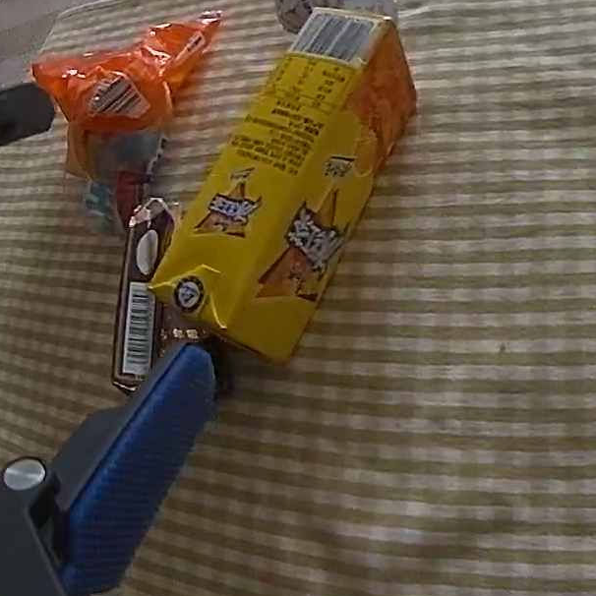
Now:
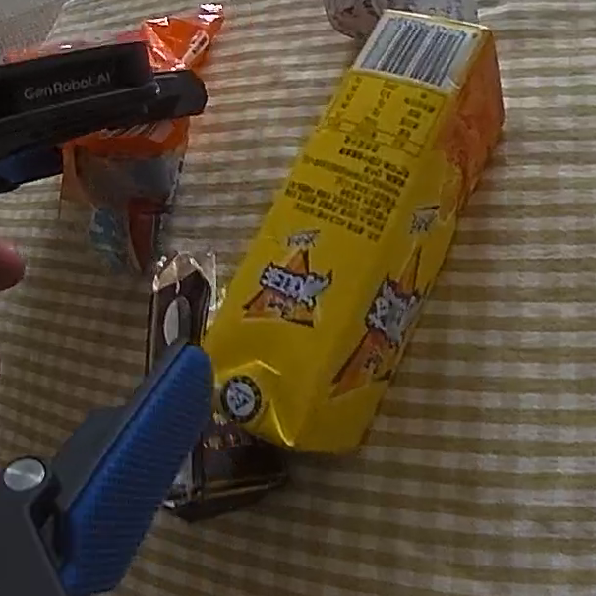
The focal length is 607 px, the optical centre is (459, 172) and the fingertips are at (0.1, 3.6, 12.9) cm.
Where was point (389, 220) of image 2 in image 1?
[306, 160]
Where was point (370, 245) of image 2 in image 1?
[290, 177]
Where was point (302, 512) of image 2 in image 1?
[242, 416]
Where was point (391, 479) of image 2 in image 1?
[315, 386]
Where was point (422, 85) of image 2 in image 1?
[336, 61]
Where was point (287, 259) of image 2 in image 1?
[229, 190]
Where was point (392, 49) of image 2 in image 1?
[317, 36]
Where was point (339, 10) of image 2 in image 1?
[285, 12]
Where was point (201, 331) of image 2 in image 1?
[164, 253]
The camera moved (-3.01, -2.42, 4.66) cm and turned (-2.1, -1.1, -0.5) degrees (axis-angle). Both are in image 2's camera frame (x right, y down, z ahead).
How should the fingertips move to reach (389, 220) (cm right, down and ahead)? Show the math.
Same point in image 1: (306, 160)
Lens distortion: small
Without the rotation = (306, 160) rotated by (2.1, 1.1, 0.5) degrees = (318, 137)
Parallax in y = 137 − 220 = -83 px
Pixels from centre = 137 − 172 = -35 px
Depth = (focal length × move down − pixels from centre × move ahead) / parallax = (607 × (-2.42) − (-35) × 4.66) / (-83) = (-1468.94 − (-163.1)) / (-83) = -1305.84 / (-83) = 15.7 cm
Right of the camera = (x − centre x) × depth / focal length = (389 − 459) × 15.7 / 607 = -1.8 cm
Down from the camera = (y − centre y) × depth / focal length = (220 − 172) × 15.7 / 607 = 1.2 cm
From the fingertips = (right, down, depth) − fingertips = (-1.8, 1.2, 15.7) − (0.1, 3.6, 12.9) = (-1.9, -2.4, 2.8) cm
Between the fingers? no
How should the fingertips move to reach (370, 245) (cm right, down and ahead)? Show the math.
Same point in image 1: (290, 177)
Lens distortion: small
Without the rotation = (290, 177) rotated by (2.1, 1.1, 0.5) degrees = (302, 153)
Parallax in y = 153 − 245 = -92 px
Pixels from centre = 153 − 172 = -19 px
Depth = (focal length × move down − pixels from centre × move ahead) / parallax = (607 × (-2.42) − (-19) × 4.66) / (-92) = (-1468.94 − (-88.54)) / (-92) = -1380.4 / (-92) = 15.0 cm
Right of the camera = (x − centre x) × depth / focal length = (370 − 459) × 15.0 / 607 = -2.2 cm
Down from the camera = (y − centre y) × depth / focal length = (245 − 172) × 15.0 / 607 = 1.8 cm
From the fingertips = (right, down, depth) − fingertips = (-2.2, 1.8, 15.0) − (0.1, 3.6, 12.9) = (-2.3, -1.8, 2.1) cm
Between the fingers? no
